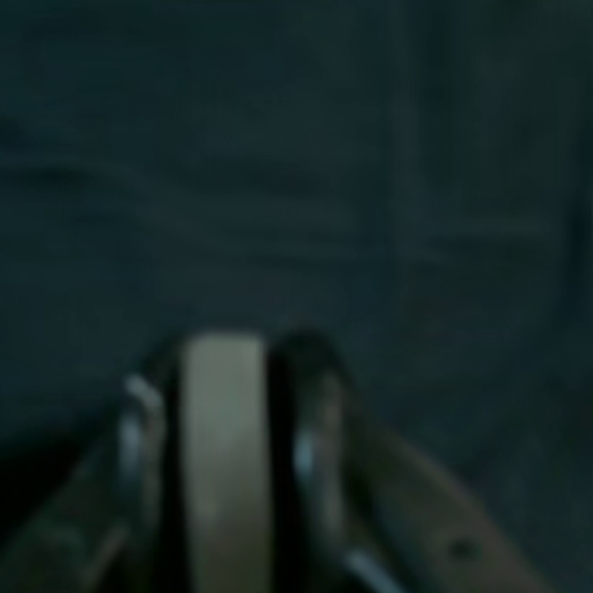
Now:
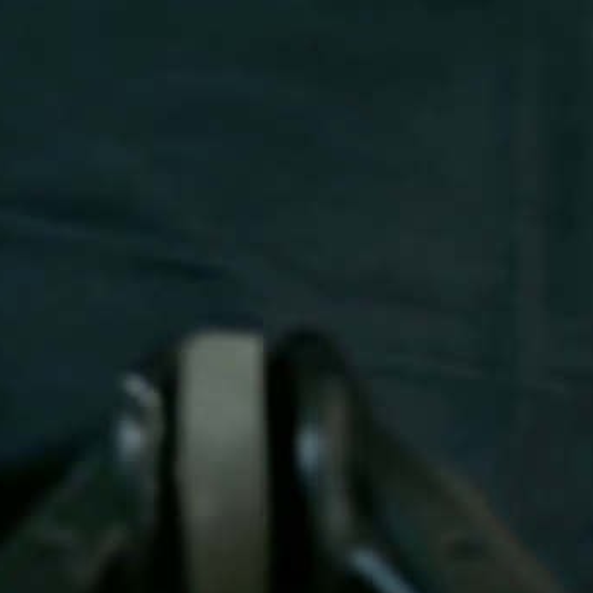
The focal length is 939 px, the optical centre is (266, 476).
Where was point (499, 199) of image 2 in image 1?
[369, 76]
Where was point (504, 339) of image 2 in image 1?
[381, 215]
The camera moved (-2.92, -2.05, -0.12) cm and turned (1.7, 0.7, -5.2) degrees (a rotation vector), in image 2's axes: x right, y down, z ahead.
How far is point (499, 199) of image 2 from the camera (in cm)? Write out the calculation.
Same point in image 1: (369, 76)
Lens distortion: small
With the camera's turn undone = (369, 76) rotated by (-1.7, -0.7, 5.2) degrees = (390, 119)
Shift in x = 390 - 499 = -109 px
Pixels from centre = 390 - 266 = 124 px
Depth = (focal length * move right - pixels from centre * move ahead) / shift = (939 * (-2.92) - 124 * (-0.12)) / (-109) = (-2741.88 - (-14.88)) / (-109) = -2727 / (-109) = 25.0 cm
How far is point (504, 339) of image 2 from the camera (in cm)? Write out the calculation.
Same point in image 1: (381, 215)
Lens distortion: small
With the camera's turn undone = (381, 215) rotated by (-1.7, -0.7, 5.2) degrees = (390, 256)
Shift in x = 390 - 504 = -114 px
Pixels from centre = 390 - 266 = 124 px
Depth = (focal length * move right - pixels from centre * move ahead) / shift = (939 * (-2.92) - 124 * (-0.12)) / (-114) = (-2741.88 - (-14.88)) / (-114) = -2727 / (-114) = 23.9 cm
